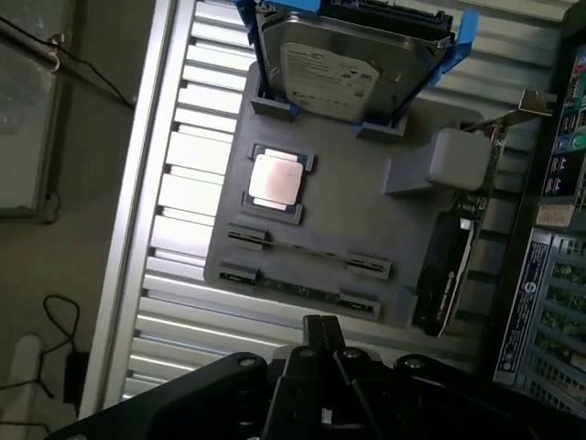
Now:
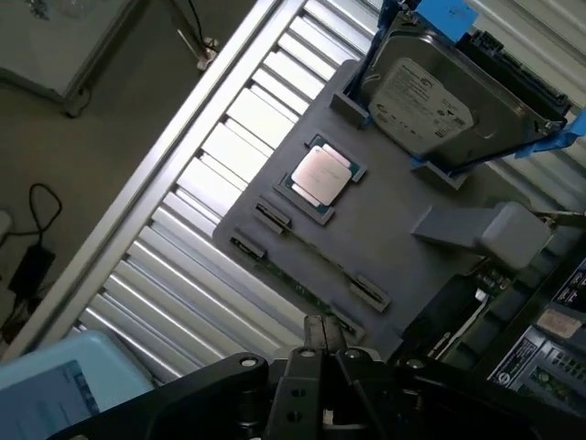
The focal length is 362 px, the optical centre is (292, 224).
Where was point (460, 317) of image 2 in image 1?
[456, 253]
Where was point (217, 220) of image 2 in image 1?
[202, 262]
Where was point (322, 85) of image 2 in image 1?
[241, 97]
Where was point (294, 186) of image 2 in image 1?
[255, 201]
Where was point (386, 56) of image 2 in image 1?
[270, 48]
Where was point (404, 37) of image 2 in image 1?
[273, 26]
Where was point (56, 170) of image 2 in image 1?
[58, 276]
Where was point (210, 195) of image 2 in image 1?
[186, 243]
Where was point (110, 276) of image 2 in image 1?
[131, 356]
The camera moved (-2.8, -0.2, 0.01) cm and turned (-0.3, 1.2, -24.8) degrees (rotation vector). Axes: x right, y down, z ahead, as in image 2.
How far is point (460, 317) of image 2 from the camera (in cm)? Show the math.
Same point in image 1: (456, 253)
Lens distortion: small
Corrected for the turn = (456, 253) rotated by (0.3, -1.2, 24.8) degrees = (421, 315)
Shift in x = 421 - 460 = -39 px
Pixels from centre = 421 - 292 = 129 px
Depth = (focal length * move right - pixels from centre * move ahead) / shift = (362 * (-2.8) - 129 * 0.01) / (-39) = (-1013.6 - 1.29) / (-39) = -1014.89 / (-39) = 26.0 cm
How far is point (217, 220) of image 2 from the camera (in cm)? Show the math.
Same point in image 1: (202, 262)
Lens distortion: small
Corrected for the turn = (202, 262) rotated by (0.3, -1.2, 24.8) degrees = (187, 217)
Shift in x = 187 - 217 = -30 px
Pixels from centre = 187 - 292 = -105 px
Depth = (focal length * move right - pixels from centre * move ahead) / shift = (362 * (-2.8) - (-105) * 0.01) / (-30) = (-1013.6 - (-1.05)) / (-30) = -1012.55 / (-30) = 33.8 cm
